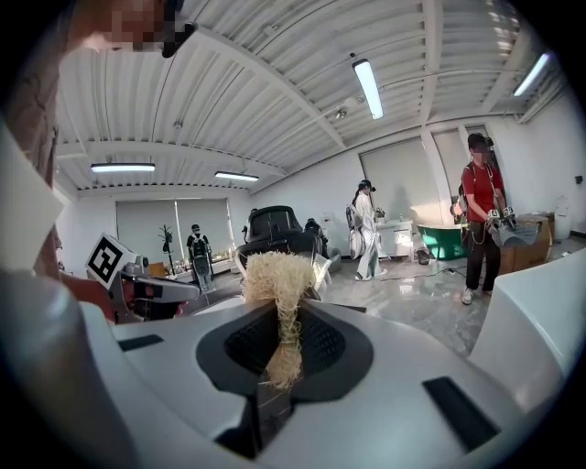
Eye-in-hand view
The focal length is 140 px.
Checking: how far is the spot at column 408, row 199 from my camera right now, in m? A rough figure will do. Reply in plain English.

The camera is separated from the spot at column 408, row 199 by 2.43 m.

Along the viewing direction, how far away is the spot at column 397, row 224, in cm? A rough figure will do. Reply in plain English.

The spot at column 397, row 224 is at a depth of 218 cm.

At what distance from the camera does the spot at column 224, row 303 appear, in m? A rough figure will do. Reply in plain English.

The spot at column 224, row 303 is at a depth of 0.62 m.

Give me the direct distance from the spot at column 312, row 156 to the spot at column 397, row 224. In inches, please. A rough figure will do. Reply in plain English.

As the crow flies, the spot at column 312, row 156 to the spot at column 397, row 224 is 107 in.

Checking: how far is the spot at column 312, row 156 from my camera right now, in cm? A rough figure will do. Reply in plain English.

Relative to the camera, the spot at column 312, row 156 sits at a depth of 349 cm.

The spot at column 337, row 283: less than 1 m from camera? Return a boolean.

False

